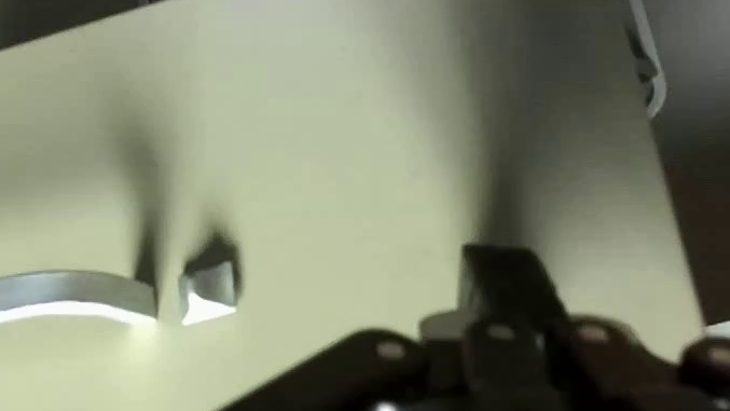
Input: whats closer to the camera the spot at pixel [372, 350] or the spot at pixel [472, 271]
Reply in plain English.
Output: Looks like the spot at pixel [372, 350].
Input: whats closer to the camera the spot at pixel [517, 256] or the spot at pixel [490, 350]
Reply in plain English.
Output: Looks like the spot at pixel [490, 350].
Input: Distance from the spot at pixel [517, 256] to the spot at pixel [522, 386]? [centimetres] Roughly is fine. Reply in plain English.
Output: Around 6 cm, point to point.
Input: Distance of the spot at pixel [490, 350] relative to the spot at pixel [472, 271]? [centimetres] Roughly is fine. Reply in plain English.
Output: ~3 cm
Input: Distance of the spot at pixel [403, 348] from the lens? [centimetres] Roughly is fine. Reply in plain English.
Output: I'd estimate 12 cm.
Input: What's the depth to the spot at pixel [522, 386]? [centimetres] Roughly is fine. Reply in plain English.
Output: Depth: 11 cm.
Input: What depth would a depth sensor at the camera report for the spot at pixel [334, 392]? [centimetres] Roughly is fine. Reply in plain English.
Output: Maybe 11 cm.
